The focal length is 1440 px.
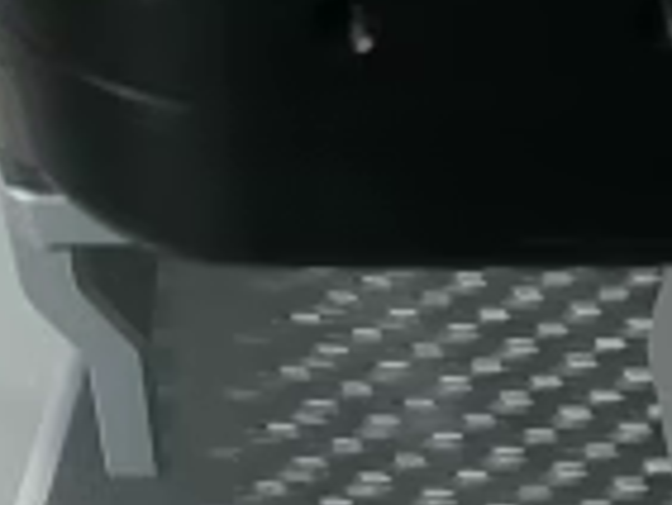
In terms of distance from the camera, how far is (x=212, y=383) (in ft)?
1.41

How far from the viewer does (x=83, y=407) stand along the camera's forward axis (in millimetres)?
417

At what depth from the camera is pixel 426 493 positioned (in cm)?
42.8

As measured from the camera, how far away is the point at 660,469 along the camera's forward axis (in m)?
0.45

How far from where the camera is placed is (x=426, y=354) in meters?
0.46

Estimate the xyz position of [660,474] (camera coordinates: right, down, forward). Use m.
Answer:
(0.102, 0.069, 0.452)

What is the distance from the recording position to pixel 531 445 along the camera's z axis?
0.45 m

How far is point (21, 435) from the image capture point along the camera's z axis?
1.339 feet

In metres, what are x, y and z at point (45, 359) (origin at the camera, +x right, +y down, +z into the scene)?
(-0.086, 0.031, 0.424)

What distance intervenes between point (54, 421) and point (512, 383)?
0.14m

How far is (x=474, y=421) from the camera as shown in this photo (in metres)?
0.45

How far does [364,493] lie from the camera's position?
423mm

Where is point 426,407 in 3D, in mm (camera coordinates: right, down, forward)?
(28, 48, 445)
